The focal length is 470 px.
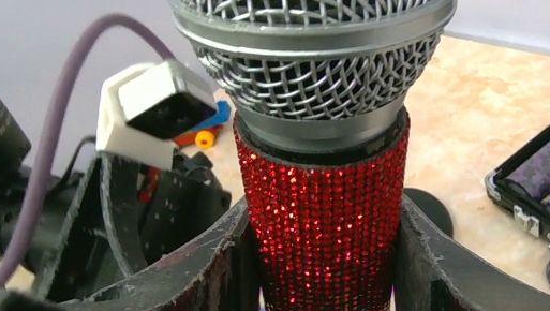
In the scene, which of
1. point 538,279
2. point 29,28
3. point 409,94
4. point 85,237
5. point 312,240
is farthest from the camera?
point 29,28

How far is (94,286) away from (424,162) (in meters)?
0.410

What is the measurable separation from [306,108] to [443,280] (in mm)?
39

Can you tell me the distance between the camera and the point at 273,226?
0.332 ft

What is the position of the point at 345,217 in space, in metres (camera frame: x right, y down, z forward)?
(0.015, 0.013, 0.094)

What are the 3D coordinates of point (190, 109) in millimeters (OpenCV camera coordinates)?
(-48, -27, 281)

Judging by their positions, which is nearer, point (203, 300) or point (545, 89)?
point (203, 300)

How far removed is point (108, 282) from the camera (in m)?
0.228

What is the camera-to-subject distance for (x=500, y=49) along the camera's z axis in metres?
0.628

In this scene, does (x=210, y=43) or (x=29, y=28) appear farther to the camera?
(x=29, y=28)

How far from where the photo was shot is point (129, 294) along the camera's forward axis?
0.079 metres

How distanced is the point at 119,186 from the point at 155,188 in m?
0.042

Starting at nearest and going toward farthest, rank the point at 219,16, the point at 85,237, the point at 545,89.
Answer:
1. the point at 219,16
2. the point at 85,237
3. the point at 545,89

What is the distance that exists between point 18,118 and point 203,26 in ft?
2.550

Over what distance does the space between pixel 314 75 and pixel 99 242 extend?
195 mm

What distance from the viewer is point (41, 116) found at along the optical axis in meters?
0.769

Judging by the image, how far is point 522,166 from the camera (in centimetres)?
42.5

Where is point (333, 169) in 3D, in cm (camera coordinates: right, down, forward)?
(1.1, 0.3, 8.5)

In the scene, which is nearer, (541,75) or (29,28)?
(541,75)

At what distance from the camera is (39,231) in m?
0.268

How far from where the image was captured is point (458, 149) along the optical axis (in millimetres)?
533

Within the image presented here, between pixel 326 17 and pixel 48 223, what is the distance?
248 mm

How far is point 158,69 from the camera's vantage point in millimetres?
270
